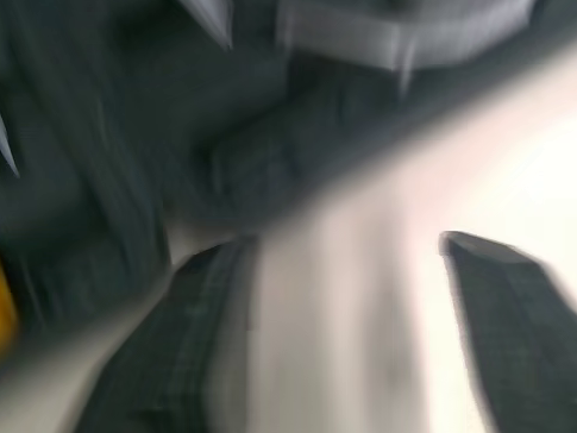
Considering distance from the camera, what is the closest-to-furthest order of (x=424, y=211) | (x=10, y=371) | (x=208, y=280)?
1. (x=208, y=280)
2. (x=10, y=371)
3. (x=424, y=211)

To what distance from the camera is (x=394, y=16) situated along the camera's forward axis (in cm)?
13.5

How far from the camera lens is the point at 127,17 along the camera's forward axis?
0.140 m

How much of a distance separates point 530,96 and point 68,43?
14.7 centimetres

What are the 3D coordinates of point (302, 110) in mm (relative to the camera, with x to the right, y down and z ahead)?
(4, -30, 133)

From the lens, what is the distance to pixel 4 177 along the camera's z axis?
0.423ft

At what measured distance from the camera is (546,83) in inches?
6.08

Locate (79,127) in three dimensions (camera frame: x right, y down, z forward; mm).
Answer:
(-57, -24, 131)

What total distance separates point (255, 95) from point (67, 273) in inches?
2.66

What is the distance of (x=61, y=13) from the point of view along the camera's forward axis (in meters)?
0.140

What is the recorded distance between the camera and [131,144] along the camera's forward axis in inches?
4.99

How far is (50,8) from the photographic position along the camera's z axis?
0.141 meters

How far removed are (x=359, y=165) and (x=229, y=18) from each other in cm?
6.0

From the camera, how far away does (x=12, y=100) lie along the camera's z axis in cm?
13.5

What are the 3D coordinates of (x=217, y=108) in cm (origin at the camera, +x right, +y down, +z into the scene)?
(-2.0, -3.0, 13.2)

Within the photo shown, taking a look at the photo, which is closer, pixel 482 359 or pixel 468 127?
pixel 482 359

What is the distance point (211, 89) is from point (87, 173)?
4.0 cm

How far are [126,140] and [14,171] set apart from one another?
1.24 inches

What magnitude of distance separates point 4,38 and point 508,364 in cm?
15.7

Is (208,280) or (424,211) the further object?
(424,211)

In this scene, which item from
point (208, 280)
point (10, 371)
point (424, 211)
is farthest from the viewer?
point (424, 211)

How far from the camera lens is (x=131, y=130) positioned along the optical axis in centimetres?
12.8

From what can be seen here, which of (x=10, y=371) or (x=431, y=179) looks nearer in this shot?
(x=10, y=371)
